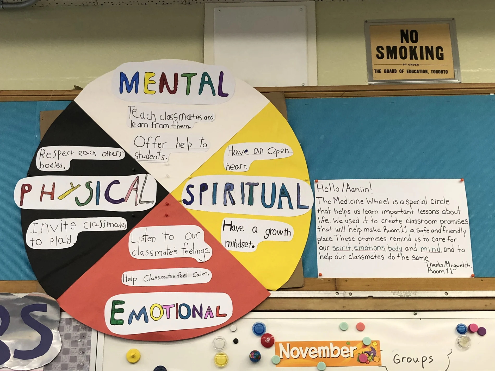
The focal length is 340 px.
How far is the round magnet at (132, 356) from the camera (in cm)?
110.4
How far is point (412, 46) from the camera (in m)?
1.350
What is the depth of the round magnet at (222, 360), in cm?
110.1
